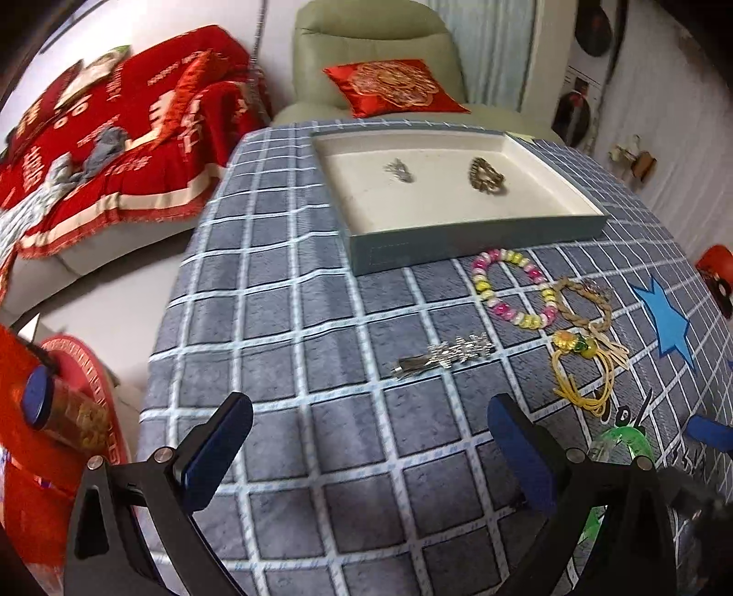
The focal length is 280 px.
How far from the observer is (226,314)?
6.72 inches

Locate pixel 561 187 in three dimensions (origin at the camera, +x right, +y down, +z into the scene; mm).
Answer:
(243, -160, 270)

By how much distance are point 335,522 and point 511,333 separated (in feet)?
0.490

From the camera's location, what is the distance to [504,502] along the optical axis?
10.7 cm

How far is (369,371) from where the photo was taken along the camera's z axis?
151 millimetres

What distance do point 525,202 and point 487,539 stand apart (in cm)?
30.5

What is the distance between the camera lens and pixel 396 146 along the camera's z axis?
12.40 inches

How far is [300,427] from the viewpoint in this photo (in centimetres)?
13.3

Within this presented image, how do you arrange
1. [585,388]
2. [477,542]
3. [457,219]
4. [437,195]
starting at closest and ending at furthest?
1. [477,542]
2. [585,388]
3. [457,219]
4. [437,195]

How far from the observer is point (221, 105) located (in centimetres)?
55.9

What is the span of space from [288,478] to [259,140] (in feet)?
1.427

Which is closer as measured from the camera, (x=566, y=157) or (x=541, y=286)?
(x=541, y=286)

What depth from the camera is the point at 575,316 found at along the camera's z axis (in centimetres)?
16.7

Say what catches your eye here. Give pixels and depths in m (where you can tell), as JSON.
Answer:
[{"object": "bronze chain bracelet", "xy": [487, 177]}, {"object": "red-covered sofa", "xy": [145, 169]}, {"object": "green bangle", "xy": [619, 447]}, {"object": "yellow cord bracelet", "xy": [580, 367]}, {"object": "grey checked cloth", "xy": [321, 321], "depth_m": 0.170}, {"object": "silver hair clip", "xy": [442, 355], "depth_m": 0.156}]

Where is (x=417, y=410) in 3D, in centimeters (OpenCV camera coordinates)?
(2.5, 5.0, 13.8)

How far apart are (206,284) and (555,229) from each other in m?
0.292

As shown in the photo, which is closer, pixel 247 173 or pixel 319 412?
pixel 319 412

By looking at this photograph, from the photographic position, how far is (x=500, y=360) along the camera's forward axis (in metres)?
0.155
